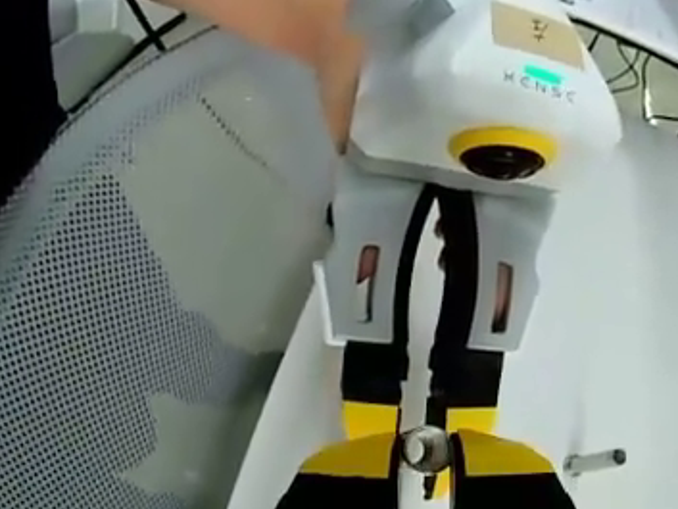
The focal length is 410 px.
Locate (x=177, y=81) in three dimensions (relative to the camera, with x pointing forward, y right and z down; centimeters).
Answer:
(20.5, -9.5, -9.6)

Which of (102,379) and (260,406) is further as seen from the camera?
(260,406)

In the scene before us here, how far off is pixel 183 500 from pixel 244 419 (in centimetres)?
7.8

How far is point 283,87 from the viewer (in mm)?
277

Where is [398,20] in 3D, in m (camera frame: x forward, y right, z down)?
(0.093, 0.013, -0.061)

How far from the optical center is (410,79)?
0.084 metres

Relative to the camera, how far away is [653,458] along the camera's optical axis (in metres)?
0.208

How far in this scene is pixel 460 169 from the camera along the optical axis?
11.3 cm

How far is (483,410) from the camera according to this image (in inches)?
5.40

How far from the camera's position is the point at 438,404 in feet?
0.467

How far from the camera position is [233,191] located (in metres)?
0.264

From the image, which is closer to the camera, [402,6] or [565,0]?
[402,6]

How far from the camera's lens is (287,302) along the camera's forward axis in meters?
0.313

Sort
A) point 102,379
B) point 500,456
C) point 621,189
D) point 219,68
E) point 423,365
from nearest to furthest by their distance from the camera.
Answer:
point 500,456
point 102,379
point 219,68
point 423,365
point 621,189

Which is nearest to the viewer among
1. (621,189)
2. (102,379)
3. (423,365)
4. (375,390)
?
(375,390)

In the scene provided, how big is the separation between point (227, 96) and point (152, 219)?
0.293 ft

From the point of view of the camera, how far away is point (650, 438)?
0.217 metres

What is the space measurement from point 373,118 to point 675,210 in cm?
43.6

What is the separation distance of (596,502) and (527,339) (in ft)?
0.443

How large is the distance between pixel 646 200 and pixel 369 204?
38.5 cm

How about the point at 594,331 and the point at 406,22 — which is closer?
the point at 406,22

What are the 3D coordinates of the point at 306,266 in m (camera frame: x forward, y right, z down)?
(0.326, -0.026, 0.009)

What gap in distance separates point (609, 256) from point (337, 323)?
296 millimetres
